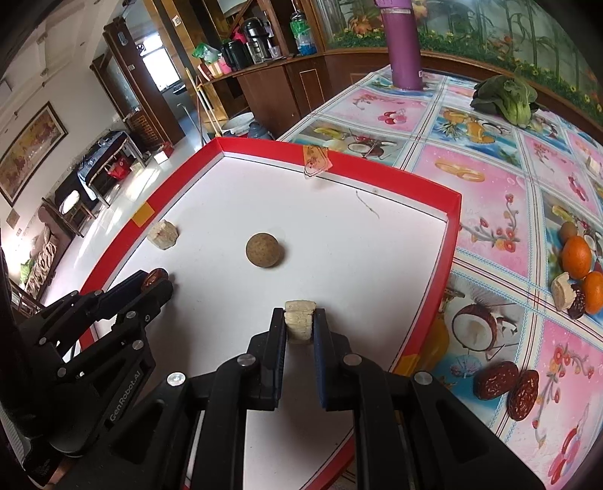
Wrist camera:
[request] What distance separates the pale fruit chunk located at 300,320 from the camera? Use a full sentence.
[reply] In this image, the depth of the pale fruit chunk located at 300,320 is roughly 11.3 cm.
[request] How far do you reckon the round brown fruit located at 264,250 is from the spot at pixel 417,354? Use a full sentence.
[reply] The segment joining the round brown fruit located at 264,250 and the spot at pixel 417,354 has a length of 10.4 cm.
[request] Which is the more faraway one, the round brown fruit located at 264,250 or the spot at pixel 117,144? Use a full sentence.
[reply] Of the round brown fruit located at 264,250 and the spot at pixel 117,144, the one with the larger depth is the spot at pixel 117,144.
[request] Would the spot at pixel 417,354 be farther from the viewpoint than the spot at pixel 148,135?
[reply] no
